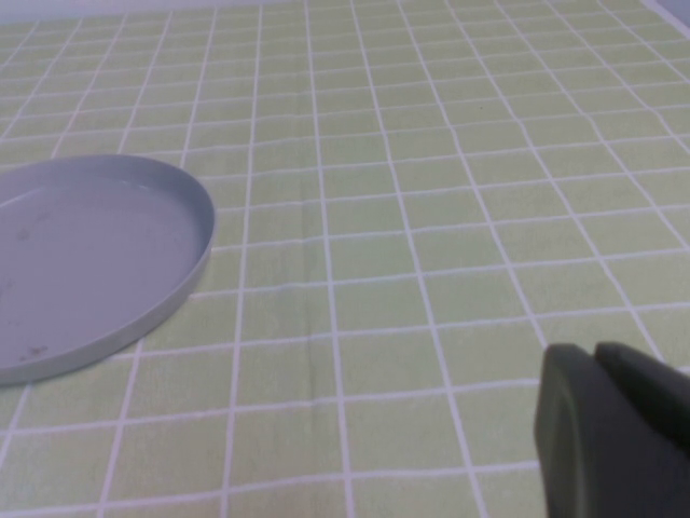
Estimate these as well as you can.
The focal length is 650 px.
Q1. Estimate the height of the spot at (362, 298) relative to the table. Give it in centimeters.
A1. 0.0 centimetres

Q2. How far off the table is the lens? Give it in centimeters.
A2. 22.7 centimetres

